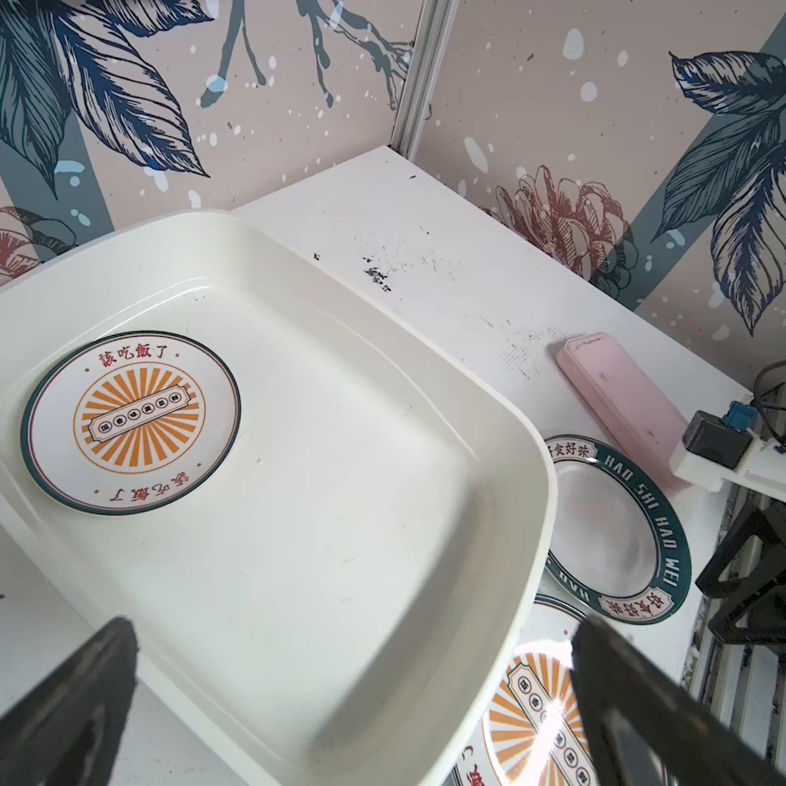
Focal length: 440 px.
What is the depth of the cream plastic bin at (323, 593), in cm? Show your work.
Real size ≈ 46.8 cm
Edges: (48, 263), (486, 701)
Size in pixels = √((486 − 48)² + (701 − 263)²) = 619 px
Distance = focal length × real size / size in pixels = 440 × 46.8 / 619 = 33.3 cm
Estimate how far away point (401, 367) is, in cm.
46.1
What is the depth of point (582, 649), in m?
0.091
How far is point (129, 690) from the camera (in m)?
0.093
